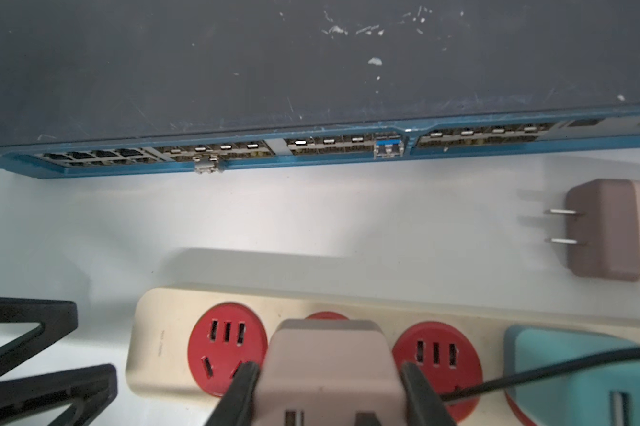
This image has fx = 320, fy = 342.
### Which side of the fingers is the teal adapter at pixel x=615, y=411 on, and how far over? Roughly is fine.
Right: 7cm.

### How far ahead along the tool axis is the power strip at pixel x=158, y=375 from the TCP? Roughly is fine.
~3cm.

### Sideways adjustment for the power strip at pixel x=158, y=375? Roughly is fine.
Left: 8cm.

